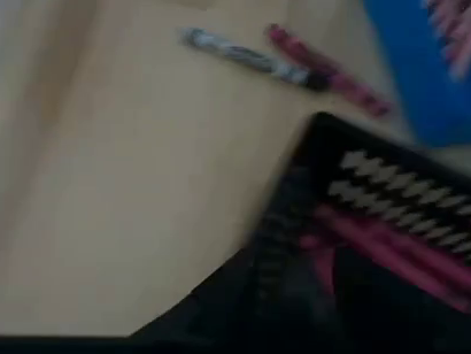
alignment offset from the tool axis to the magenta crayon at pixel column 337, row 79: 3 centimetres to the right and 5 centimetres up
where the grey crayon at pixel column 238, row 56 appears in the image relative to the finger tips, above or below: above
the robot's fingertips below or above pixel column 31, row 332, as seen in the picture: above
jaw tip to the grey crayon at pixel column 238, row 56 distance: 15 centimetres
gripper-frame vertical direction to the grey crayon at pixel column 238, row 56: up
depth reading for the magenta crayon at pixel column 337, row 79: 21 centimetres
